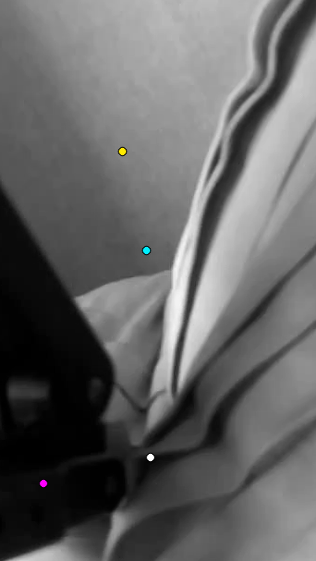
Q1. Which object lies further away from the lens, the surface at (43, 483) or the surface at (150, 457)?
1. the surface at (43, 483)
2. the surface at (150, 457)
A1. 2. the surface at (150, 457)

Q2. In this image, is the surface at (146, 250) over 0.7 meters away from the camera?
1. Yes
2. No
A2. 2. No

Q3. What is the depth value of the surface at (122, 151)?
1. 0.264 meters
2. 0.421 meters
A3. 2. 0.421 meters

